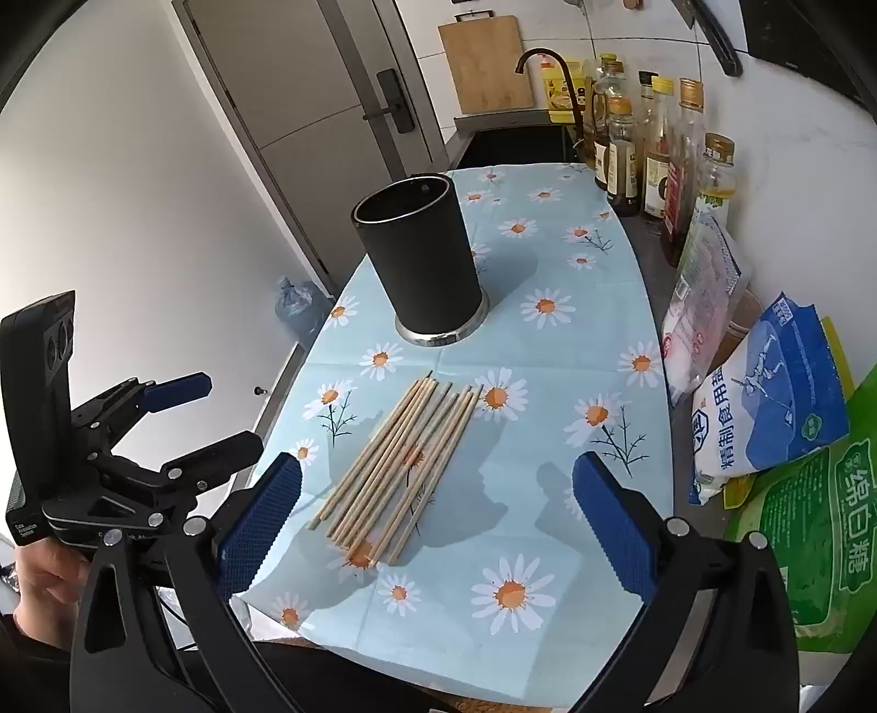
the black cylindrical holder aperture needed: 10.0 cm
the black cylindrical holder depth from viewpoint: 28.1 cm
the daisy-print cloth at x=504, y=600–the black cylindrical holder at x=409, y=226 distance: 32.3 cm
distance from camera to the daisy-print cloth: 21.2 cm
